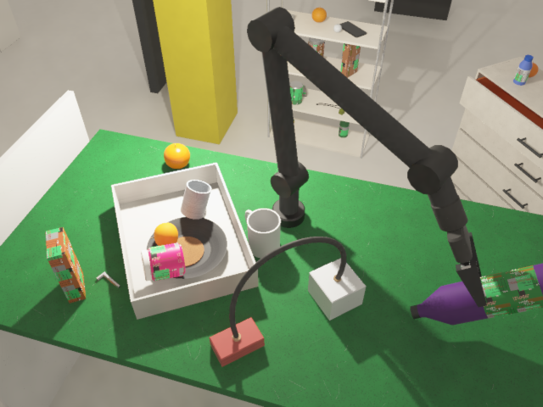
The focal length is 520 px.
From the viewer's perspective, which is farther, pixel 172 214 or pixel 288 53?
pixel 172 214

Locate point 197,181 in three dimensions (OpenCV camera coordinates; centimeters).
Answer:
(-20.2, -5.9, 140.5)

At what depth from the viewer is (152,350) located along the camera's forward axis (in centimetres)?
116.4

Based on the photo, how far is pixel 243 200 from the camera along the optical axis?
1.494 metres

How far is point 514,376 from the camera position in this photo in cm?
112.0

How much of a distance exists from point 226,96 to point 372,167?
904 mm

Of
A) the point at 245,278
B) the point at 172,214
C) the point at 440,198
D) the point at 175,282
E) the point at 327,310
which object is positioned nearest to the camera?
the point at 440,198

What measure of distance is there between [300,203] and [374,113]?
0.471 metres

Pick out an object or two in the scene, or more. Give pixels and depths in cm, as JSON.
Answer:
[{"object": "jar", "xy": [163, 262], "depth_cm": 121.4}, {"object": "mug", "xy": [263, 225], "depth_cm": 137.4}, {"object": "box", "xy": [64, 264], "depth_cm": 115.6}, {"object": "bottle", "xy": [497, 296], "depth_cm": 106.8}]

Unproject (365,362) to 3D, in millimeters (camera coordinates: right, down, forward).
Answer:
(208, 352, 1144)

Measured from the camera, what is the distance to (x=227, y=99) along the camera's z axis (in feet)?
9.596

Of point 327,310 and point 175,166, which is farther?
point 175,166

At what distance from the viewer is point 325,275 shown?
1214 millimetres

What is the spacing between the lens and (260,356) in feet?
3.786

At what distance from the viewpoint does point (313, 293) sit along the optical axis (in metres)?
1.247

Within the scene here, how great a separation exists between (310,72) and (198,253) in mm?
562

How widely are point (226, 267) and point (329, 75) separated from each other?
21.97 inches

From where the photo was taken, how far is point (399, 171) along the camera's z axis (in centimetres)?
279.3
